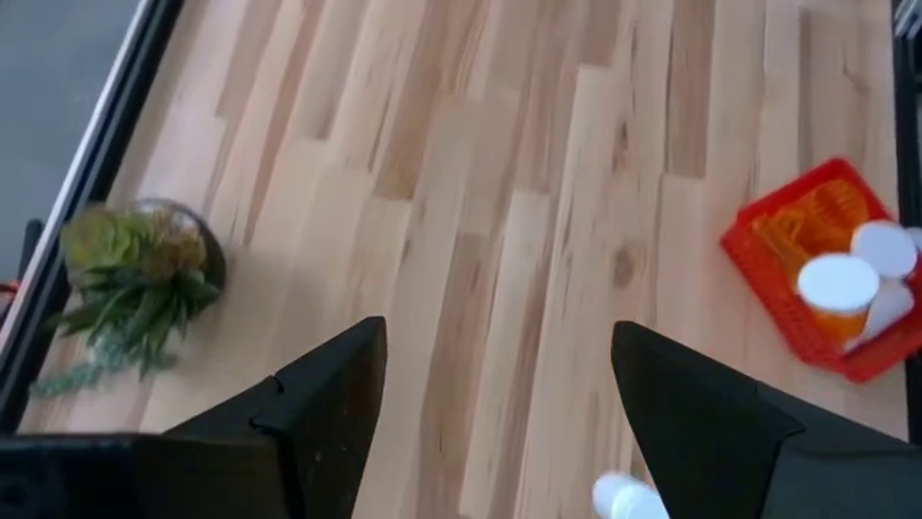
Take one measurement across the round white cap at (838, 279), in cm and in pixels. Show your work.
Real span ≈ 4.3 cm
Edges: (838, 254), (838, 312)
Span in pixels = 312 - 254 = 58 px
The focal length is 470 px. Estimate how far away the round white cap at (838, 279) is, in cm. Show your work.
Depth = focal length × real span / span in pixels = 470 × 4.3 / 58 = 34.8 cm
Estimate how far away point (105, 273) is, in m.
0.30
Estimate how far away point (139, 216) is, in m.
0.35
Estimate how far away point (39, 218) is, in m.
1.28
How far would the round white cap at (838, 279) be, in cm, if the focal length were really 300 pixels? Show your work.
Depth = focal length × real span / span in pixels = 300 × 4.3 / 58 = 22.2 cm
